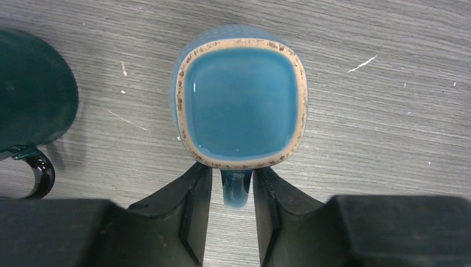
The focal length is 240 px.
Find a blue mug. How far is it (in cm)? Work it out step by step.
Position in the image: (237, 90)
Edge pixels: (184, 146), (302, 63)
Span in the image = √((302 − 184)² + (146 − 63)²) = 144 px
Actual span ≈ 5.3 cm
Distance from the camera = focal length × actual span / span in the image = 240 × 5.3 / 144 = 8.8 cm
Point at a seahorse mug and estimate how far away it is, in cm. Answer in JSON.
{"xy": [38, 85], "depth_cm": 15.0}
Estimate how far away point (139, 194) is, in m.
0.21
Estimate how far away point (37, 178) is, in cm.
17.9
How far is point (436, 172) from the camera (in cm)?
21.7
